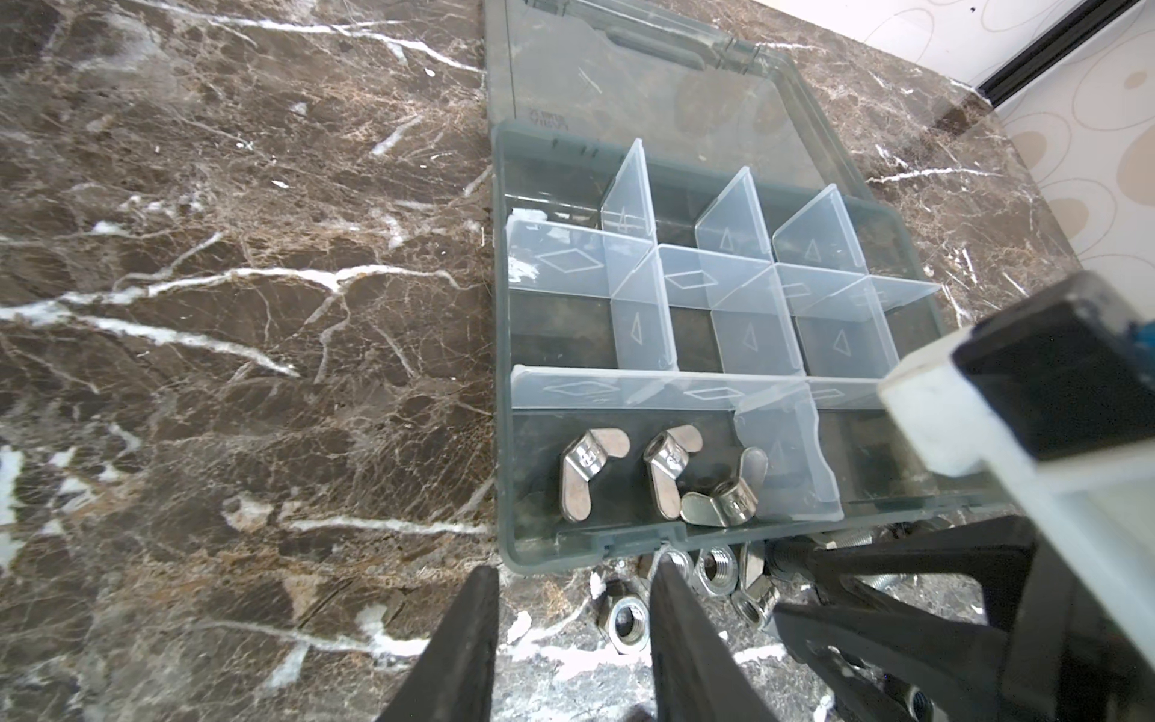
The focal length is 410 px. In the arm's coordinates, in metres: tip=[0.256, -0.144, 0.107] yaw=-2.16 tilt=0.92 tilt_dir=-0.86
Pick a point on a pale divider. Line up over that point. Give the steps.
Pale divider: pixel (786, 449)
Going straight down, the gripper lands at: (520, 579)
Error right in the image ~ 0.138 m
Error up in the image ~ 0.051 m
Image right, in the arm's axes = (cos(yaw), sin(yaw)) = (cos(-2.16), sin(-2.16)) = (-0.556, -0.831)
Image up, in the arm's axes = (-sin(yaw), cos(yaw)) = (0.831, -0.556)
Move = error right * image right + error up * image up = 0.138 * (-0.556, -0.831) + 0.051 * (0.831, -0.556) = (-0.034, -0.143) m
Goal = tip + move = (0.256, -0.144) + (-0.034, -0.143) = (0.222, -0.287) m
Length of the move = sqrt((-0.034)**2 + (-0.143)**2) = 0.147 m
Lined up before moving (within 0.02 m)? 0.147 >= 0.02, so no
